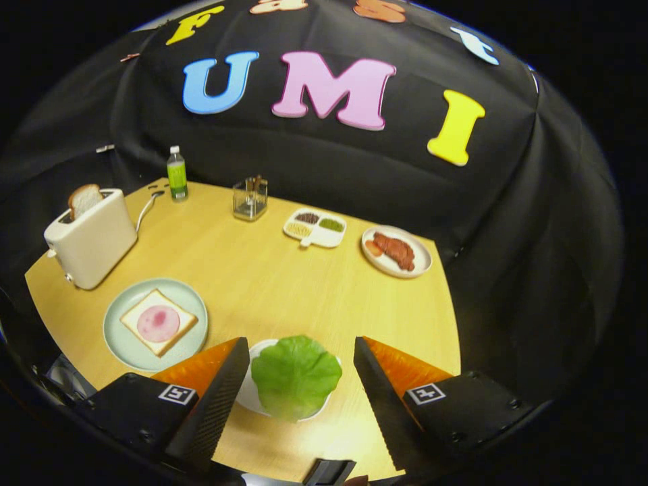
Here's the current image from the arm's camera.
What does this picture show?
A two-jawed gripper is over a wooden table set with plates of food, a toaster and a bottle, in front of a black cloth with colorful letters on it.
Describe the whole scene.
A wooden table holds a white toaster with bread in it, a green bottle, a clear container, a divided white dish and several plates of food. A gripper with black and orange jaws reaches in from the bottom, near a plate with a green leaf on it. Behind the table hangs a black cloth decorated with colorful letters, including a large U, M and I.
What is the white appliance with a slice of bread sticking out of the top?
It is a toaster.
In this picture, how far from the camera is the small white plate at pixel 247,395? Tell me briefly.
About 0.22 meters from the camera.
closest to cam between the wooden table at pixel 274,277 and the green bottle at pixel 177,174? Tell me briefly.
Closer: the wooden table
